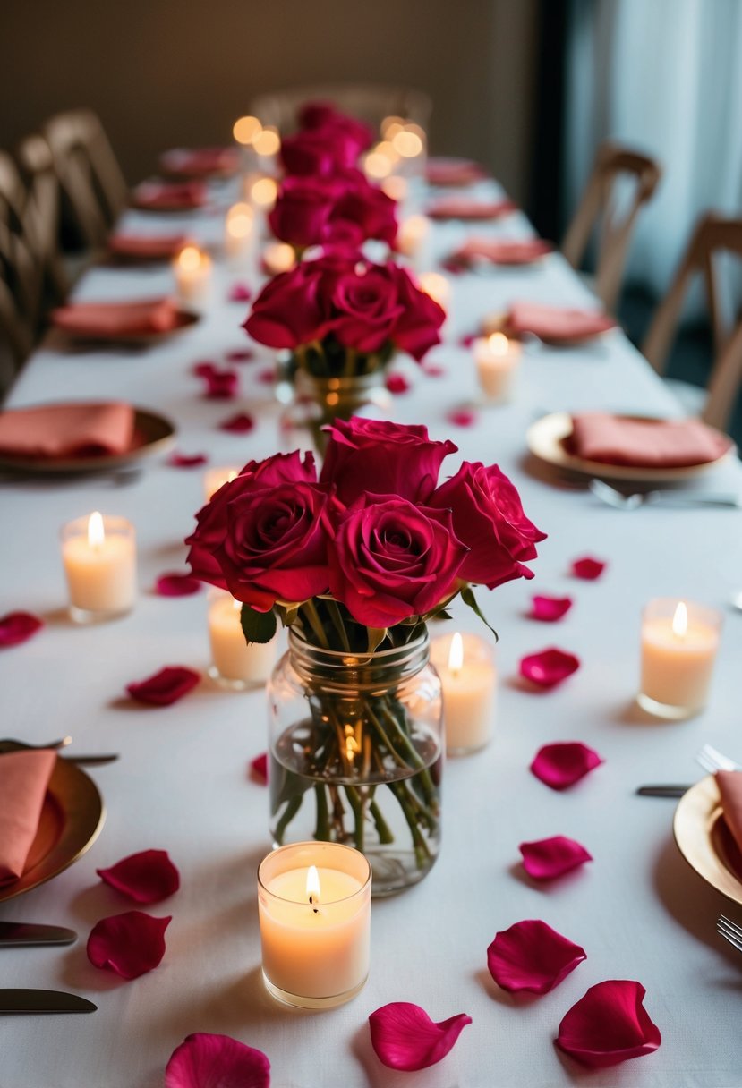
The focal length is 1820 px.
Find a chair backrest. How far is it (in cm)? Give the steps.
Pixel: (611, 213)
Endpoints: (596, 293), (626, 148)
Apparent span = √((626 - 596)² + (293 - 148)²) = 148 px
True span ≈ 28.4 cm
Depth = focal length · true span / apparent span = 1820 · 28.4 / 148 = 349.2 cm
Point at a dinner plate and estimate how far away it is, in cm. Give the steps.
Pixel: (560, 457)
Endpoints: (525, 437), (711, 468)
Apparent span = √((711 - 525)² + (468 - 437)²) = 189 px
True span ≈ 20.9 cm
Depth = focal length · true span / apparent span = 1820 · 20.9 / 189 = 201.3 cm
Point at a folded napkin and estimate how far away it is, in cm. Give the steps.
Pixel: (645, 439)
Endpoints: (569, 437), (728, 446)
Apparent span = √((728 - 569)² + (446 - 437)²) = 159 px
True span ≈ 17.6 cm
Depth = focal length · true span / apparent span = 1820 · 17.6 / 159 = 201.5 cm
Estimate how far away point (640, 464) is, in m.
1.977
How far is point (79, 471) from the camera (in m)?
2.024
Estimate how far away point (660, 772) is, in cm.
151.8
